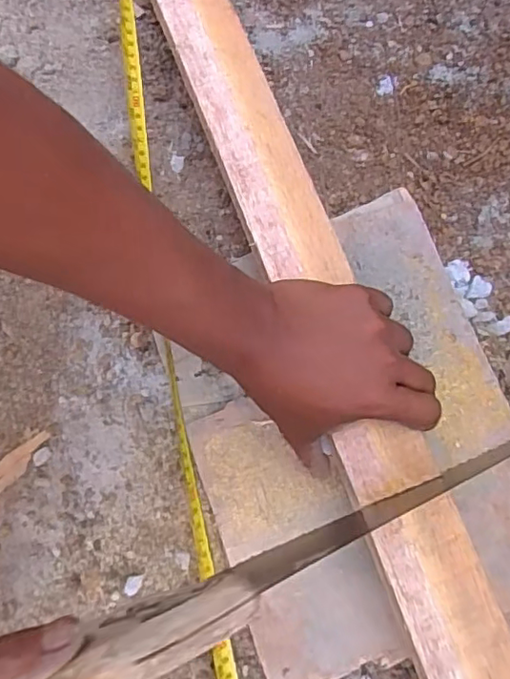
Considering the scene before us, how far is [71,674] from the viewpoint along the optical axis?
0.25 meters

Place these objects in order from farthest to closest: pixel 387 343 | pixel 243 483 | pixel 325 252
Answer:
1. pixel 243 483
2. pixel 325 252
3. pixel 387 343

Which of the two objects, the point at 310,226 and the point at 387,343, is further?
the point at 310,226

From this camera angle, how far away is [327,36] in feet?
1.63

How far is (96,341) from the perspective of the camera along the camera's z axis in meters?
0.48

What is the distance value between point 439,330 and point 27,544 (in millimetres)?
361

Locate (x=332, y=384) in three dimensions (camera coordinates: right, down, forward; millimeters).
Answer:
(46, 25, 348)

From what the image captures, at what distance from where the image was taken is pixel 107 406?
47.1cm

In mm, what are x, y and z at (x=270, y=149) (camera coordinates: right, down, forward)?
(11, -140, 396)

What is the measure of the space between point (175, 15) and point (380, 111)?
20.2 centimetres

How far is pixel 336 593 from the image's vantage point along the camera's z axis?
44.7cm

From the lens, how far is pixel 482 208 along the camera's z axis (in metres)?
0.48

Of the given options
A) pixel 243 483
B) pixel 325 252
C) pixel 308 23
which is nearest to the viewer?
pixel 325 252

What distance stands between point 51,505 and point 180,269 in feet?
0.91

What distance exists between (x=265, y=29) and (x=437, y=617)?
48.8 centimetres

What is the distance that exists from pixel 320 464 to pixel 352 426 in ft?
0.15

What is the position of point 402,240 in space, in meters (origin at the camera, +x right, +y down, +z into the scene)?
(0.126, -0.085, 0.471)

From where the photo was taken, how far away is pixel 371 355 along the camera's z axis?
1.135ft

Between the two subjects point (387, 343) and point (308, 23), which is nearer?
point (387, 343)

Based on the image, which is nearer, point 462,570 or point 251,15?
point 462,570

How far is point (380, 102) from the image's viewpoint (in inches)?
19.36

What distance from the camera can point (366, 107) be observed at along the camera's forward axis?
492 millimetres

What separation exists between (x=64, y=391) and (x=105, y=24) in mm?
344
